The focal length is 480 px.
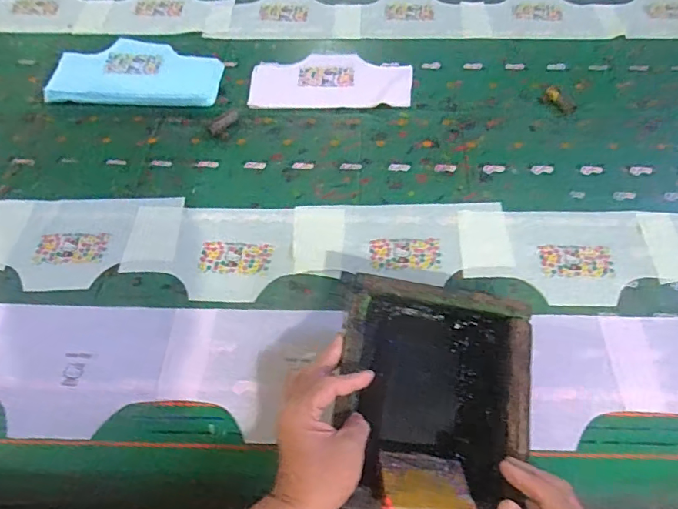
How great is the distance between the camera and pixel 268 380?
1.964 ft

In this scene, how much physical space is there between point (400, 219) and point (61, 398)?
0.502 metres

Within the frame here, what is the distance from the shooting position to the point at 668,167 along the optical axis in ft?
2.462

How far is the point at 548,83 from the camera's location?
2.804 feet

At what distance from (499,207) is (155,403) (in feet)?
1.791

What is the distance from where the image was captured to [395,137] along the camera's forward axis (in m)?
0.807

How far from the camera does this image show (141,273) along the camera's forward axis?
68.9cm

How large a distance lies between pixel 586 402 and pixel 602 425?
30 mm

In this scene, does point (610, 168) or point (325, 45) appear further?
point (325, 45)

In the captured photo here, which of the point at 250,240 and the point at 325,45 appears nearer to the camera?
the point at 250,240

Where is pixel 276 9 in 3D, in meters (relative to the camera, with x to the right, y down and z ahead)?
(-0.133, -0.526, 1.038)

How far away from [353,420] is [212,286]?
292 millimetres

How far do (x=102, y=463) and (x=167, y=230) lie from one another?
32.1 centimetres

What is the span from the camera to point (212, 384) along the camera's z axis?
1.971ft

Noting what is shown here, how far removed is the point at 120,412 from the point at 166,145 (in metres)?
0.451

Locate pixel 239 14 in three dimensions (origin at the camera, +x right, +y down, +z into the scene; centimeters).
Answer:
(-21.1, -51.2, 103.3)

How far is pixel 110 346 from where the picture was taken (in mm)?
634

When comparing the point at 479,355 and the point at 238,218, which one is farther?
the point at 238,218

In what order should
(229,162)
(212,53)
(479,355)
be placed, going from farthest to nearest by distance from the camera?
(212,53), (229,162), (479,355)

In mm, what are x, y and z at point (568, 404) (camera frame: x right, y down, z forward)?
(273, 179, 558)

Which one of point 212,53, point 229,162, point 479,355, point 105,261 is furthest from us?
point 212,53

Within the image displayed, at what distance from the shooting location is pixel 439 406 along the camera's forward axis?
0.545 m

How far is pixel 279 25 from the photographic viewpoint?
1.005 meters
